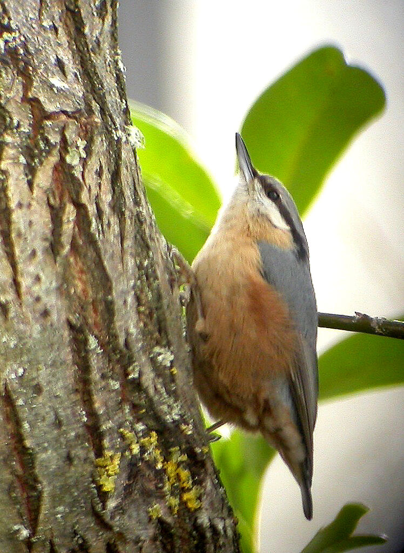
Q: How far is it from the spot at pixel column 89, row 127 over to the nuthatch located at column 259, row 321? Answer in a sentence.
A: They're about 9.7cm apart.
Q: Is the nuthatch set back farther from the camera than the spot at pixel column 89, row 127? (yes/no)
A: yes
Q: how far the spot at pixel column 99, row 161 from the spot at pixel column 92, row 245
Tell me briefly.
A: 2.2cm
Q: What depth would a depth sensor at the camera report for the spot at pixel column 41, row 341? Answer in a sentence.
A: The camera is 21.6cm from the spot at pixel column 41, row 341.
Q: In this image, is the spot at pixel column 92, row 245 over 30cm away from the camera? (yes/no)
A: no
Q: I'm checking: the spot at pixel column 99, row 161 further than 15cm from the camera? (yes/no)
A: yes
